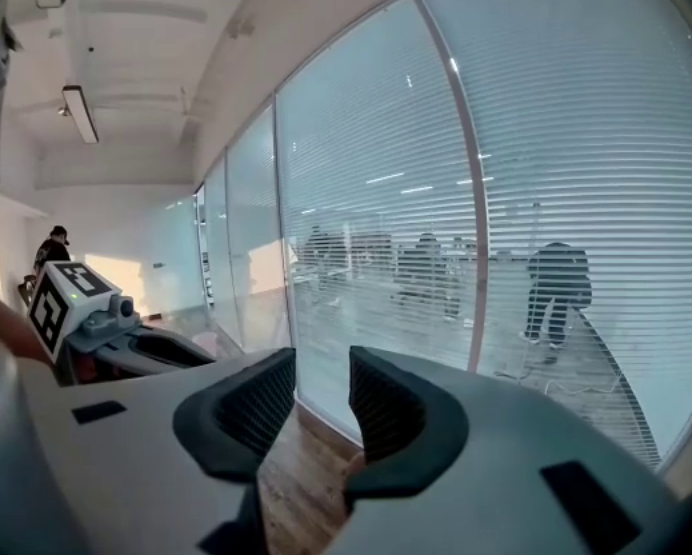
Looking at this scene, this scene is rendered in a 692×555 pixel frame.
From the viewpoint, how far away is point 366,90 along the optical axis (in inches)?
26.39

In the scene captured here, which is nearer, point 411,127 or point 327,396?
point 411,127

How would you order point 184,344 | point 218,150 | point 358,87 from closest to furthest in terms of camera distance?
point 184,344
point 358,87
point 218,150

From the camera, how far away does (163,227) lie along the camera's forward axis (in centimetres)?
264.5

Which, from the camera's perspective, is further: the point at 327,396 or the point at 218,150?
the point at 218,150

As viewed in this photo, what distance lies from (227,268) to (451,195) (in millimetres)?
2280

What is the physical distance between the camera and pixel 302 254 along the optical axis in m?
1.152

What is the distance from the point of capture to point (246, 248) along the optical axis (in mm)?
1648

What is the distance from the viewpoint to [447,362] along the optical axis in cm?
71.8

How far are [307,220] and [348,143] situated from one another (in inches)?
18.38

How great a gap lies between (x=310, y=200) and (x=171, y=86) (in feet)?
9.118

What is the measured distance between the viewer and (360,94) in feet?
2.268

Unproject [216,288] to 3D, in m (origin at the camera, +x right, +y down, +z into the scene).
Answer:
(-1.846, 0.208, 2.556)

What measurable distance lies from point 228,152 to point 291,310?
1.818m

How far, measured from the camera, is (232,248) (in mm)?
1882

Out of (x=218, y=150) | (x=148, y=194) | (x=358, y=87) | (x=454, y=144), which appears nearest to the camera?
(x=454, y=144)

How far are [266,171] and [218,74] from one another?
1946 millimetres

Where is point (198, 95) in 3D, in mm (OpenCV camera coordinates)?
(-1989, -2457, 1621)

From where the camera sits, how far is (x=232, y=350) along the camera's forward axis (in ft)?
7.248

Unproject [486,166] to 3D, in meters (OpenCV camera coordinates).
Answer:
(0.448, -0.328, 0.511)

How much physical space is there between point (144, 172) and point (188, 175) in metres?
0.835

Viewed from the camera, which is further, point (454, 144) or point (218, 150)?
point (218, 150)

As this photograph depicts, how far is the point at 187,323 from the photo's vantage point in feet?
9.042
